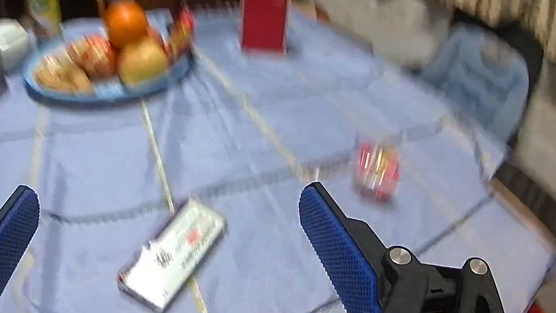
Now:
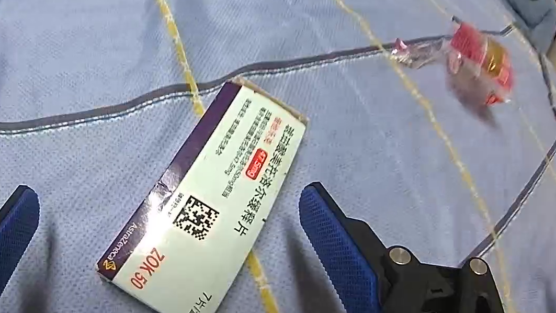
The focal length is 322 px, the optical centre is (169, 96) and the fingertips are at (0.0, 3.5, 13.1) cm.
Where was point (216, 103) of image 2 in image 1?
[177, 210]
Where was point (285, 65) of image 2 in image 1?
[225, 188]
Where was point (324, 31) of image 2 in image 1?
[256, 166]
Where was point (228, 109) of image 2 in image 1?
[182, 213]
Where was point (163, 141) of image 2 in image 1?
[152, 229]
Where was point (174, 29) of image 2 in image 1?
[161, 169]
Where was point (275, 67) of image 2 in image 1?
[218, 190]
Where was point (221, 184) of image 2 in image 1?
[175, 245]
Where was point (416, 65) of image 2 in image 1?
[325, 178]
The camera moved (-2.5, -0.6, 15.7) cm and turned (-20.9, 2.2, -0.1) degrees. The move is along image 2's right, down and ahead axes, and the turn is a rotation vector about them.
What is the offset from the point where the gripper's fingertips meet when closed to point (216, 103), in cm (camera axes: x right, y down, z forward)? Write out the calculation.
Match in image 1: (177, 210)
Lens distortion: small
Corrected for the turn = (177, 210) rotated by (20.9, -2.2, 0.1) degrees = (164, 88)
Shift in x = 164 − 216 = -52 px
Pixels from centre = 164 − 169 = -5 px
Depth = (focal length × move right − pixels from centre × move ahead) / shift = (322 × (-2.5) − (-5) × 15.7) / (-52) = (-805 − (-78.5)) / (-52) = -726.5 / (-52) = 14.0 cm
Right of the camera = (x − centre x) × depth / focal length = (216 − 169) × 14.0 / 322 = 2.0 cm
Down from the camera = (y − centre y) × depth / focal length = (103 − 96) × 14.0 / 322 = 0.3 cm
From the fingertips = (right, down, depth) − fingertips = (2.0, 0.3, 14.0) − (0.0, 3.5, 13.1) = (2.0, -3.2, 0.9) cm
Between the fingers? no
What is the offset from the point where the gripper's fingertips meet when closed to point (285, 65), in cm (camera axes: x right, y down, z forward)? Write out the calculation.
Match in image 1: (225, 188)
Lens distortion: small
Corrected for the turn = (225, 188) rotated by (20.9, -2.2, 0.1) degrees = (210, 68)
Shift in x = 210 − 285 = -75 px
Pixels from centre = 210 − 169 = 41 px
Depth = (focal length × move right − pixels from centre × move ahead) / shift = (322 × (-2.5) − 41 × 15.7) / (-75) = (-805 − 643.7) / (-75) = -1448.7 / (-75) = 19.3 cm
Right of the camera ≈ 7.3 cm
Down from the camera ≈ -2.0 cm
From the fingertips = (right, down, depth) − fingertips = (7.3, -2.0, 19.3) − (0.0, 3.5, 13.1) = (7.3, -5.5, 6.2) cm
Between the fingers? no
